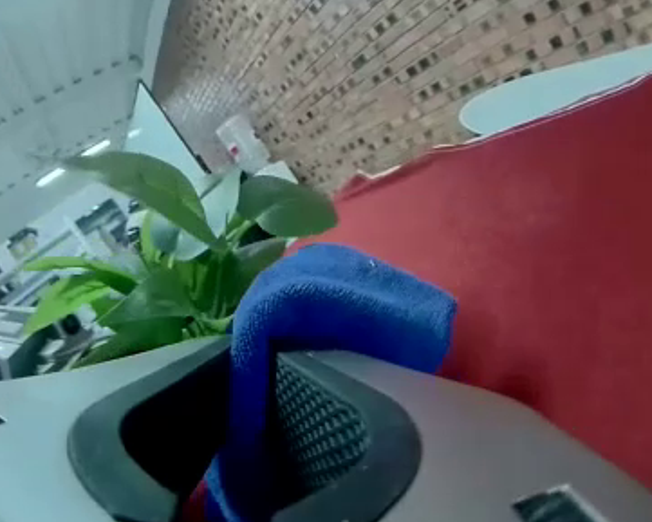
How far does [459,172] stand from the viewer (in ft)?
1.21

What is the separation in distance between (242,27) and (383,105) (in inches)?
45.76

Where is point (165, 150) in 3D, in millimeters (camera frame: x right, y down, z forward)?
(-1093, -740, 1558)

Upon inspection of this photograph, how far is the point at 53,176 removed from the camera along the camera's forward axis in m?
2.88

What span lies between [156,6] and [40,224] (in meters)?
3.98

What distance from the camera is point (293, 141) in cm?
199.6

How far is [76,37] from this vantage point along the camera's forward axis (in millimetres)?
1394

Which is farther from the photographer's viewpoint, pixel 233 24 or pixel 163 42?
pixel 163 42

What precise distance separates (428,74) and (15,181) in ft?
18.63

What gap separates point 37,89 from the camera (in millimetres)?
1535

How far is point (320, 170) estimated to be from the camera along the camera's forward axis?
6.774 feet

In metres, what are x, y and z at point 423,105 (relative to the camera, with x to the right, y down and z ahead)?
(0.547, -0.772, 1.302)

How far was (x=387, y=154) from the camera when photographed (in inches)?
64.62

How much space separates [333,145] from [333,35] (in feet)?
2.42

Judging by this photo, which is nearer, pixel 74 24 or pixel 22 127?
pixel 74 24

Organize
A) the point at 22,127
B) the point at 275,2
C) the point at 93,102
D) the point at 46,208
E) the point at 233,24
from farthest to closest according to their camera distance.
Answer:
the point at 46,208 → the point at 93,102 → the point at 22,127 → the point at 233,24 → the point at 275,2

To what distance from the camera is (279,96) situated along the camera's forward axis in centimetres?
173.9

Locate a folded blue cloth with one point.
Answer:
(338, 293)
